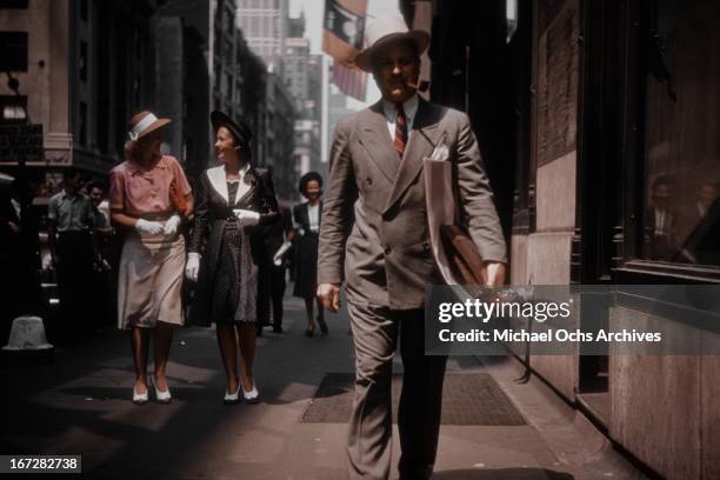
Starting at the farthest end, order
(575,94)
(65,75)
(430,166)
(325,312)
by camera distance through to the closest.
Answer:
(65,75) > (325,312) > (575,94) > (430,166)

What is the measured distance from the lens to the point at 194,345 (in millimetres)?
10844

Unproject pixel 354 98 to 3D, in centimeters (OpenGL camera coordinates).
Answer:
(-12, 333, -2297)

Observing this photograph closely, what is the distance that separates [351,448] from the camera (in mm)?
4176

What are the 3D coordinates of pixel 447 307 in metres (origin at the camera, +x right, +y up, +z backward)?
(0.37, -0.28, -4.11)

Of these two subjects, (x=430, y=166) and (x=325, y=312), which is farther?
(x=325, y=312)

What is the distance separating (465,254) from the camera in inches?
156

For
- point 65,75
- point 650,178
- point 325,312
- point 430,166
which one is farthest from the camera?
point 65,75

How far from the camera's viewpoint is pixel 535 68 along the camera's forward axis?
27.0ft

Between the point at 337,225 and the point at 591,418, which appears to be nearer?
the point at 337,225

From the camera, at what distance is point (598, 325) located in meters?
5.77

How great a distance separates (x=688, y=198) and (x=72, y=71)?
4209cm

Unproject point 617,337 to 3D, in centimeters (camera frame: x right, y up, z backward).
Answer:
(135, -51, -512)

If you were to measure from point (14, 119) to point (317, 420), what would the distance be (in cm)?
3750

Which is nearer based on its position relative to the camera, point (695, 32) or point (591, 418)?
point (695, 32)

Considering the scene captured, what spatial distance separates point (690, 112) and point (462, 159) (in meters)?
1.19

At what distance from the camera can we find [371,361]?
13.6 feet

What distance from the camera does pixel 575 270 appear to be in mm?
6027

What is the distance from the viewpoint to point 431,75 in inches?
888

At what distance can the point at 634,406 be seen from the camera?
4.74 m

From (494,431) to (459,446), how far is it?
52cm

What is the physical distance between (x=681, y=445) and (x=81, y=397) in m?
4.65

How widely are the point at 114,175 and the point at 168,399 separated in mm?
1691
